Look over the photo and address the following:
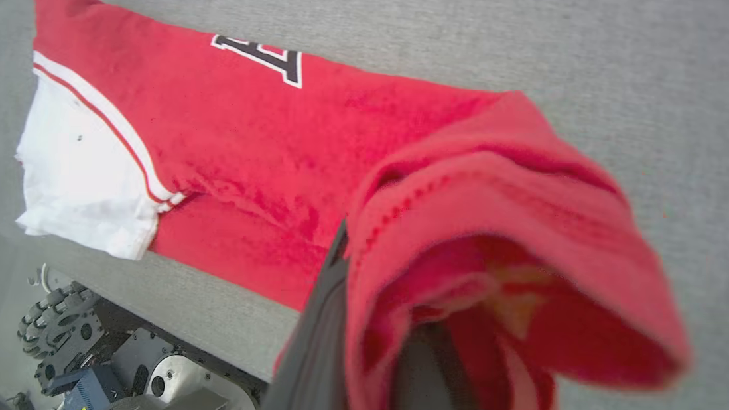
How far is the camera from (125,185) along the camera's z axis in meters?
0.20

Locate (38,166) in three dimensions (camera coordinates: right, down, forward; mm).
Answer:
(-233, -27, 223)

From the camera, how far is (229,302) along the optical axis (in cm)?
20.2

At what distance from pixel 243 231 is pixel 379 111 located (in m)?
0.11

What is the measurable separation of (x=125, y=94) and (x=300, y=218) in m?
0.14

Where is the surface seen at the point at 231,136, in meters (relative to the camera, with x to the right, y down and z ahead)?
(-0.078, -0.040, 0.189)

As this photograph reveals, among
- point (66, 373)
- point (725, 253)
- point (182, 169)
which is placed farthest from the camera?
point (66, 373)

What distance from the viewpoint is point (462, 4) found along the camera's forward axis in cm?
17.3

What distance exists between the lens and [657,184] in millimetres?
145

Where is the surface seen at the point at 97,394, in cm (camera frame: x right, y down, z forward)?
(-37.3, 26.5, 44.2)

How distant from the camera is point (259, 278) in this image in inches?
7.63

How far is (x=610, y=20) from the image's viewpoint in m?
0.15

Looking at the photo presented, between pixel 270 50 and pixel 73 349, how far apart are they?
0.53m

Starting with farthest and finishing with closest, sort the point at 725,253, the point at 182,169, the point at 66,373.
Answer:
the point at 66,373
the point at 182,169
the point at 725,253

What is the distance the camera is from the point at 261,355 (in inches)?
7.88

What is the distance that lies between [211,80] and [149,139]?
0.05 m

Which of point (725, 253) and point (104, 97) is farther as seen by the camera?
point (104, 97)

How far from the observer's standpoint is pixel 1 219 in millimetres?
277

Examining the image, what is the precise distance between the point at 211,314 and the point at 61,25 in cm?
21.7

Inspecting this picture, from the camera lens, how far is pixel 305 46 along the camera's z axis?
194mm

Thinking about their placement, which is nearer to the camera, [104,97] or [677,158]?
[677,158]

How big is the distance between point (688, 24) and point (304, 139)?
0.20 metres
